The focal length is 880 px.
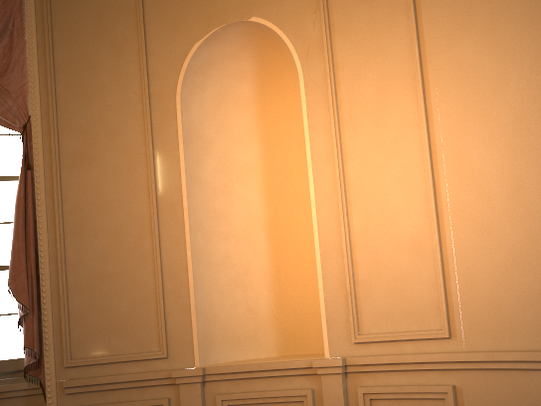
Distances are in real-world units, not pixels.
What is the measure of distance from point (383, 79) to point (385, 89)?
64 millimetres

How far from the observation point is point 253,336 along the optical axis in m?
6.16

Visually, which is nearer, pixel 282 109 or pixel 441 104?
pixel 441 104

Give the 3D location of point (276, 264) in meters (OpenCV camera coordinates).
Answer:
(0.05, 0.43, 6.20)

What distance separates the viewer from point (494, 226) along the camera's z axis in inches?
181

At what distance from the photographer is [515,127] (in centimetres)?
446

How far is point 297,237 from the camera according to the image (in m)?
6.13

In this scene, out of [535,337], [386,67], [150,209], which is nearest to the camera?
[535,337]

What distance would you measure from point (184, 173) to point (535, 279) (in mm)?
2591

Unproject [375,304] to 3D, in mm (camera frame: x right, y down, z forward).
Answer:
(628, 605, 5260)

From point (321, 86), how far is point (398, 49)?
609 millimetres

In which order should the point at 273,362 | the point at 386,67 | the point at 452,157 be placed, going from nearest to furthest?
the point at 452,157, the point at 386,67, the point at 273,362

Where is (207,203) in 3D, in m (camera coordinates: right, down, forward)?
(-0.43, 0.00, 6.16)

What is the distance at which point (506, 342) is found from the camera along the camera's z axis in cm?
455

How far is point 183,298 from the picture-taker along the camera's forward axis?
5948 millimetres

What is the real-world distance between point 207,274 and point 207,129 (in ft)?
3.30

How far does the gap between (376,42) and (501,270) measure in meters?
1.62

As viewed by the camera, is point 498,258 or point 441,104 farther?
point 441,104

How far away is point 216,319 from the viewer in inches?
239

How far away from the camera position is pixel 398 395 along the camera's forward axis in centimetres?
511

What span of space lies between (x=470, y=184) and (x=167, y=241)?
2.21m

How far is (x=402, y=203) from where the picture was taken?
16.9 feet
